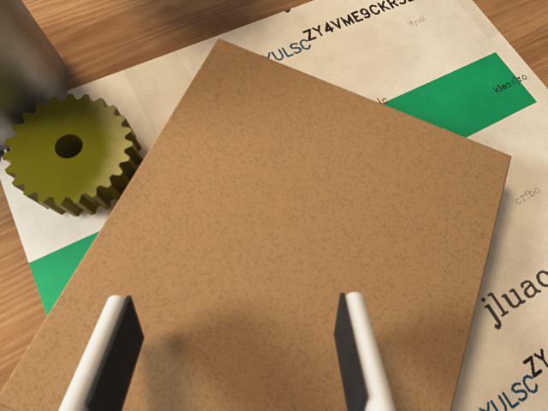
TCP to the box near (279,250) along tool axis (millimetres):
32
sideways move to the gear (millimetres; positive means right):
-81
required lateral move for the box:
right
